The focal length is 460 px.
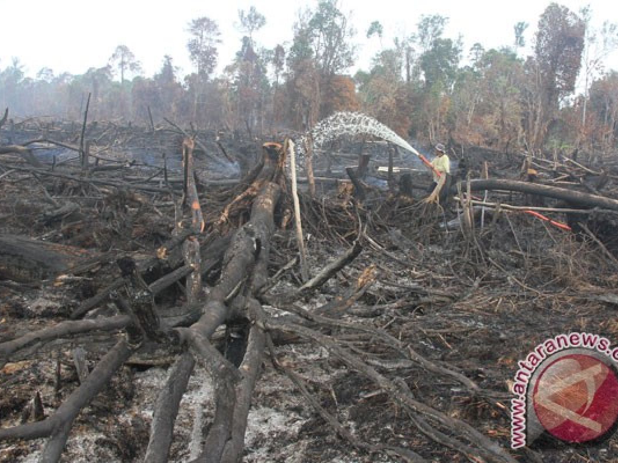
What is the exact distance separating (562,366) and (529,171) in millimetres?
5551

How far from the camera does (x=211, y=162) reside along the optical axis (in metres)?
13.2

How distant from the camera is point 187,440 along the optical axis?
2.32 meters

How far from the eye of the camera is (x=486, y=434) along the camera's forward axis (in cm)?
218

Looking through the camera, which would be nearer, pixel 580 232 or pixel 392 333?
pixel 392 333

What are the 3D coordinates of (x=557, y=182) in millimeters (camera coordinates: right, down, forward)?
(3883, -766, 7221)

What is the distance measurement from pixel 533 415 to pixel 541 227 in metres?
4.90

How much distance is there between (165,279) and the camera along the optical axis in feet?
8.04

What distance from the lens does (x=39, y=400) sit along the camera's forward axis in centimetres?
216

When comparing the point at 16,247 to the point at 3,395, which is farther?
the point at 16,247

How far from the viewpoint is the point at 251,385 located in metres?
1.77

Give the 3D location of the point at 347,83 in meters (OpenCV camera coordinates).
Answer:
(2.14, -8.19, 25.25)

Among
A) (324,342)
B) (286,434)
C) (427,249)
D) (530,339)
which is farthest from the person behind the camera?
(427,249)

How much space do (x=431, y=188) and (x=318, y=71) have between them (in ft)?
68.8

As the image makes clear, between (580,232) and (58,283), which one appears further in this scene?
(580,232)

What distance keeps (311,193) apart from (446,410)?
379 cm

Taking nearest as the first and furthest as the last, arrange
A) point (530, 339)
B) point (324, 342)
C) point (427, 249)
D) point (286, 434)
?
point (324, 342)
point (286, 434)
point (530, 339)
point (427, 249)

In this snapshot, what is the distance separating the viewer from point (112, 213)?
5.23m

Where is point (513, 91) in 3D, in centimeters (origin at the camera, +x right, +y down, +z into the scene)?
(1225, -839, 2763)

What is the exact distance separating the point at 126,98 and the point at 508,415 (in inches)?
1872

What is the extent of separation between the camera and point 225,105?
29450mm

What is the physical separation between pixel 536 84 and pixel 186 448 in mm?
22738

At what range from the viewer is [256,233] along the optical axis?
4001mm
